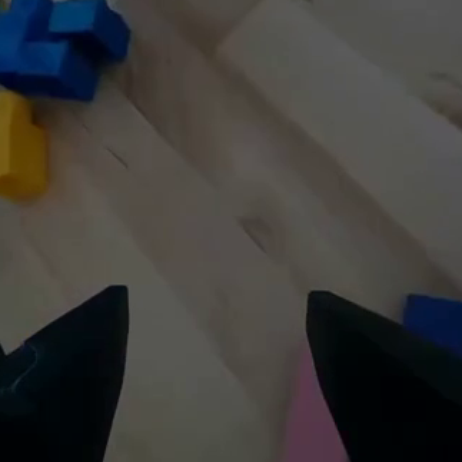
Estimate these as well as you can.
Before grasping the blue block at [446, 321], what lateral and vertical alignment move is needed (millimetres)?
86 mm right; 36 mm down
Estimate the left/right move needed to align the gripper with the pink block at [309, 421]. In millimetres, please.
39 mm right
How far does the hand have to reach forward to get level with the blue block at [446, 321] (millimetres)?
about 48 mm
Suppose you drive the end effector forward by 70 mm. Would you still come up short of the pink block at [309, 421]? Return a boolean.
false
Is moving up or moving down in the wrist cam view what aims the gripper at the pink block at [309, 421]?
down
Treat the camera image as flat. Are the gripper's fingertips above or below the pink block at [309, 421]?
above
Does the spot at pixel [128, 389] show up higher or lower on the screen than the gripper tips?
lower
